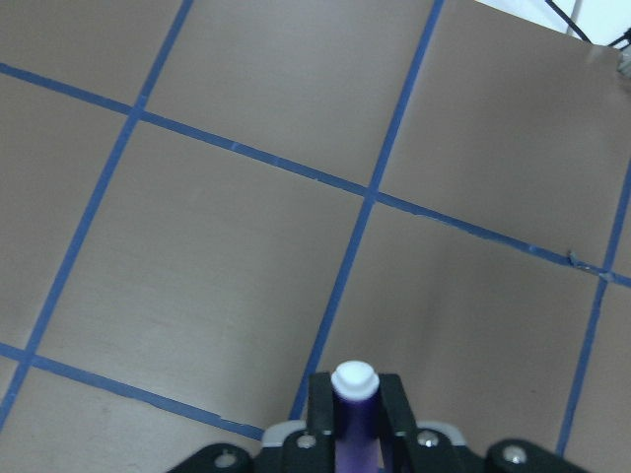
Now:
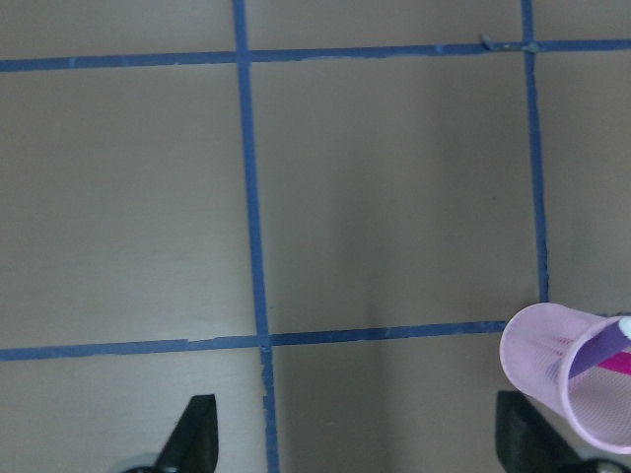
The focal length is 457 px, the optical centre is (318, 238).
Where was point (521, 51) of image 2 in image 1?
[597, 276]
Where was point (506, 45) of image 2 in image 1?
[587, 267]
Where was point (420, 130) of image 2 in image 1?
[494, 309]
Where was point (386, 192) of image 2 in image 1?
[449, 351]
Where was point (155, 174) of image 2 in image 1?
[263, 260]
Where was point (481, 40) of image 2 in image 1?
[568, 255]
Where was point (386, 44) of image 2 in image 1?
[489, 229]
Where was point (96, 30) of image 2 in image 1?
[263, 129]
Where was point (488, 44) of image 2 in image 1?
[573, 260]
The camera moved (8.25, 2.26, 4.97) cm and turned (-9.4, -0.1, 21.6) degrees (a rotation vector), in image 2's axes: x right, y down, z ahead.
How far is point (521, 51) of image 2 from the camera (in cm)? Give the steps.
In image 1: (597, 276)
Lens distortion: small
Without the rotation = (597, 276) rotated by (9.4, 0.1, -21.6) degrees = (583, 95)
Disparity in x = 583 − 521 = 62 px
Pixels from centre = 583 − 318 = 265 px
Depth = (focal length × move right − pixels from centre × move ahead) / disparity = (457 × 8.25 − 265 × 4.97) / 62 = (3770.25 − 1317.05) / 62 = 2453.2 / 62 = 39.6 cm
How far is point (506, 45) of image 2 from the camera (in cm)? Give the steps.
In image 1: (587, 267)
Lens distortion: small
Without the rotation = (587, 267) rotated by (9.4, 0.1, -21.6) degrees = (571, 90)
Disparity in x = 571 − 506 = 65 px
Pixels from centre = 571 − 318 = 253 px
Depth = (focal length × move right − pixels from centre × move ahead) / disparity = (457 × 8.25 − 253 × 4.97) / 65 = (3770.25 − 1257.41) / 65 = 2512.84 / 65 = 38.7 cm
